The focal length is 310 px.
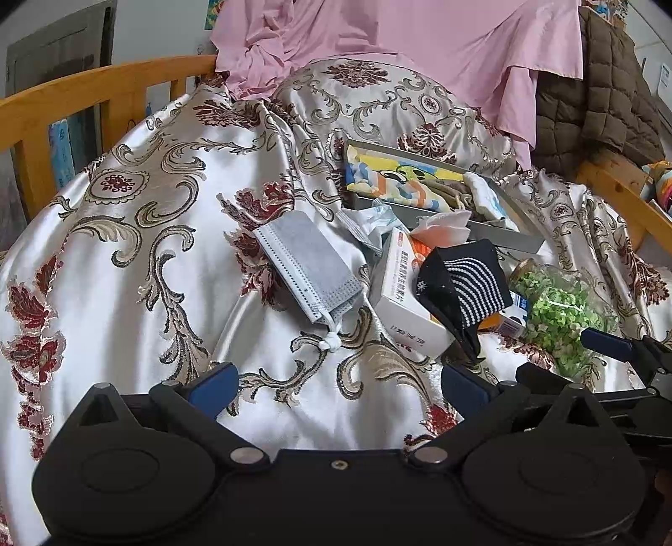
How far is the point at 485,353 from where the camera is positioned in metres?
0.291

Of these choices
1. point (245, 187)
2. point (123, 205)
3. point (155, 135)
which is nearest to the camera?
point (123, 205)

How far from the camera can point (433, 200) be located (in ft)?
1.362

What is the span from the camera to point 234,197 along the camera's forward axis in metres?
0.292

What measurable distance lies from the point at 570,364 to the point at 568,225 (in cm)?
37.7

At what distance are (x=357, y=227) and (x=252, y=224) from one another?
11.9cm

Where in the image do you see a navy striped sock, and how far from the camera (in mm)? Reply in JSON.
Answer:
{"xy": [464, 288], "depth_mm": 248}

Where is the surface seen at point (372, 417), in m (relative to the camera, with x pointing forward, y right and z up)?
(0.189, 0.021, -0.081)

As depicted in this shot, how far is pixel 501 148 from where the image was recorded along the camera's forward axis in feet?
2.265

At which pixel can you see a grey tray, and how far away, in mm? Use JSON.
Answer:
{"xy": [500, 233], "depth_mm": 452}

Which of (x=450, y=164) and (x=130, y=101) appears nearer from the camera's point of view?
(x=130, y=101)

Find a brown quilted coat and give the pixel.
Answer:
(601, 93)

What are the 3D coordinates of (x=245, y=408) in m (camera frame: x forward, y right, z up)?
(0.158, -0.052, -0.064)

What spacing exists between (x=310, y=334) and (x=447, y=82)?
42.97 inches

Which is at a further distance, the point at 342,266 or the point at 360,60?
the point at 360,60

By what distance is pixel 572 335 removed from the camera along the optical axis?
0.297m

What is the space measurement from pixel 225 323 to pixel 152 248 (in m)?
0.081

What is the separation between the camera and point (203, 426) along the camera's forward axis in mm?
69

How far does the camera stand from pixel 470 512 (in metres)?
0.041

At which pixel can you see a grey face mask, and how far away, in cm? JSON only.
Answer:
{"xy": [309, 267], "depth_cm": 23.3}

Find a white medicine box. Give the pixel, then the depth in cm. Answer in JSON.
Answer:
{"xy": [405, 300], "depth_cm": 25.2}

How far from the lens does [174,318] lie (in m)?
0.178
